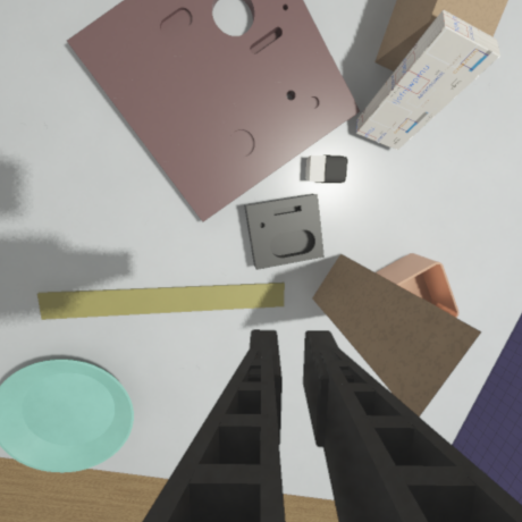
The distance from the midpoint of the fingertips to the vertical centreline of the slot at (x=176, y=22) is 18.9 cm.
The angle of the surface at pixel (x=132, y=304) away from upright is 90°.
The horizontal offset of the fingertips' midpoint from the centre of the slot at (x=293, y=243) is 5.1 cm.
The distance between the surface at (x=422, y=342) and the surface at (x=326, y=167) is 17.4 cm.
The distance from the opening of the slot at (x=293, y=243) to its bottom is 1.2 cm.
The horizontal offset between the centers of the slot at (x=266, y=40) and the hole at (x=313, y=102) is 6.4 cm.
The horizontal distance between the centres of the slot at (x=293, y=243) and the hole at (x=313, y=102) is 13.0 cm.
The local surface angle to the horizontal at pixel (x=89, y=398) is 0°.
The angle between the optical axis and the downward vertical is 17°.
